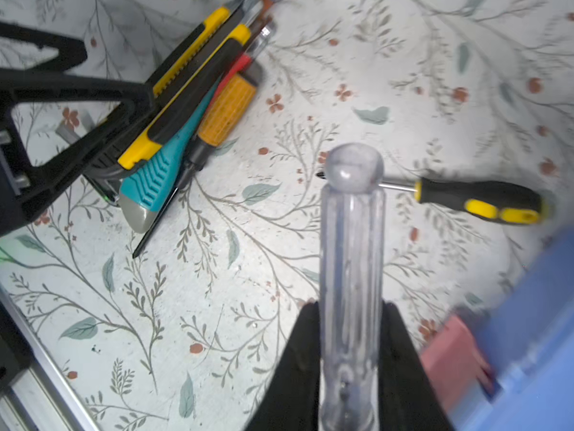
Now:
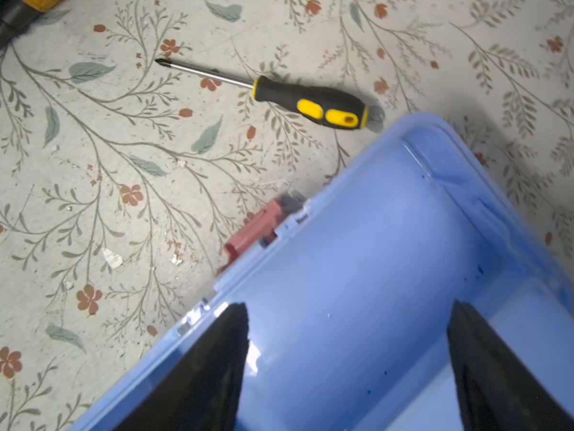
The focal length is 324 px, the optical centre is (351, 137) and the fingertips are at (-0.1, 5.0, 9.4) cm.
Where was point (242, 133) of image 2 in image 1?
[405, 236]
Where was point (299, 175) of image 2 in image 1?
[470, 275]
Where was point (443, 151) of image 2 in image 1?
out of view
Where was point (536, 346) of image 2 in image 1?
out of view
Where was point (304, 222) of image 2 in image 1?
[533, 374]
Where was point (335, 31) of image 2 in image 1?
[487, 116]
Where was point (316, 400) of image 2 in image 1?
out of view
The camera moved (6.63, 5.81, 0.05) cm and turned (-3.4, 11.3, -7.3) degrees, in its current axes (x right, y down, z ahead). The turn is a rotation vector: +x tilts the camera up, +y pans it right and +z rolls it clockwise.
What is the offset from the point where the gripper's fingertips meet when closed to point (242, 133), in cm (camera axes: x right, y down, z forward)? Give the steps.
Match in image 1: (405, 236)
Lens distortion: small
Corrected for the turn = (405, 236) rotated by (3.4, -11.3, 7.3) degrees = (329, 216)
Parallax in x = 329 - 242 = 87 px
Pixels from centre = 329 - 351 = -22 px
Depth = (focal length * move right - pixels from centre * move ahead) / parallax = (324 * 6.63 - (-22) * 0.05) / 87 = (2148.12 - (-1.1)) / 87 = 2149.22 / 87 = 24.7 cm
Right of the camera = (x - centre x) * depth / focal length = (242 - 351) * 24.7 / 324 = -8.3 cm
Down from the camera = (y - centre y) * depth / focal length = (133 - 137) * 24.7 / 324 = -0.3 cm
From the fingertips = (right, down, depth) - fingertips = (-8.3, -0.3, 24.7) - (-0.1, 5.0, 9.4) = (-8.2, -5.3, 15.3) cm
Would closing now pinch that exact spot? no
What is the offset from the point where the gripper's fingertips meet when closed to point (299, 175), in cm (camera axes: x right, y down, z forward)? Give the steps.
Match in image 1: (470, 275)
Lens distortion: small
Corrected for the turn = (470, 275) rotated by (3.4, -11.3, 7.3) degrees = (384, 256)
Parallax in x = 384 - 299 = 85 px
Pixels from centre = 384 - 351 = 33 px
Depth = (focal length * move right - pixels from centre * move ahead) / parallax = (324 * 6.63 - 33 * 0.05) / 85 = (2148.12 - 1.65) / 85 = 2146.47 / 85 = 25.3 cm
Right of the camera ~ -4.1 cm
Down from the camera ~ 2.8 cm
From the fingertips = (right, down, depth) - fingertips = (-4.1, 2.8, 25.3) - (-0.1, 5.0, 9.4) = (-4.0, -2.2, 15.9) cm
Would closing now pinch that exact spot? no
